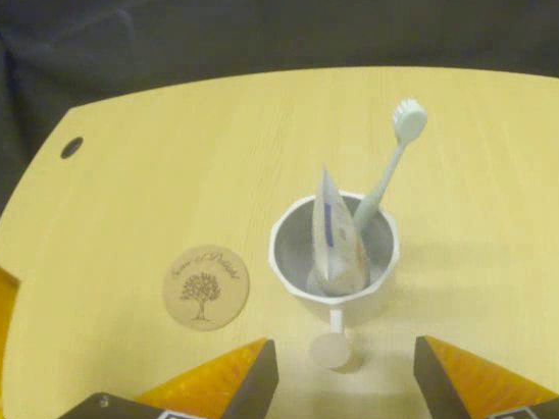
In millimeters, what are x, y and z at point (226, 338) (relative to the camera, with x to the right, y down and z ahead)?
(-49, 122, 253)

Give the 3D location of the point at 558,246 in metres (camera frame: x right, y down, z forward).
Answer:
(0.245, 0.040, 0.211)

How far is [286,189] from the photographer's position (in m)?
0.329

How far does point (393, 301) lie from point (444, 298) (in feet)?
0.136

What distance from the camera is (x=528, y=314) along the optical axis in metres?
0.191

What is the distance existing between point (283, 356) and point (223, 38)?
0.549m

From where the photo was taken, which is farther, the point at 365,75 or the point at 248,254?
the point at 365,75

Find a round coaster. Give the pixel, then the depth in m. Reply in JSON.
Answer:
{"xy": [206, 286], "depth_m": 0.282}

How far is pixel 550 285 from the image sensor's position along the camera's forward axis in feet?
0.643

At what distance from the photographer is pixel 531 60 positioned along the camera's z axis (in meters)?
0.371

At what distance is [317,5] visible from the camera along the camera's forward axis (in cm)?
41.1

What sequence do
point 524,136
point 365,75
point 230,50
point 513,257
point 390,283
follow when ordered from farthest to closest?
point 230,50 → point 365,75 → point 524,136 → point 513,257 → point 390,283

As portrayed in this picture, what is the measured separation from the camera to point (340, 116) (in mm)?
376

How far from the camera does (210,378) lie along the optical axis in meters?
0.111

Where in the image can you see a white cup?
(305, 276)

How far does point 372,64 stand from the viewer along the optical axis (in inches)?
19.04

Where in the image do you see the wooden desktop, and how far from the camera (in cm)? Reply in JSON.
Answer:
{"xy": [529, 256], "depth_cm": 21.7}

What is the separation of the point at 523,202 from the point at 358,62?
381mm

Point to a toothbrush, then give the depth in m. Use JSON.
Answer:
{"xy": [411, 119], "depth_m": 0.127}

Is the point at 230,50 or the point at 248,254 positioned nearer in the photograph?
the point at 248,254

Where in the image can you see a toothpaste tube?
[336,236]

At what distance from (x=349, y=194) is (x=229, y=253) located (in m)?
0.147
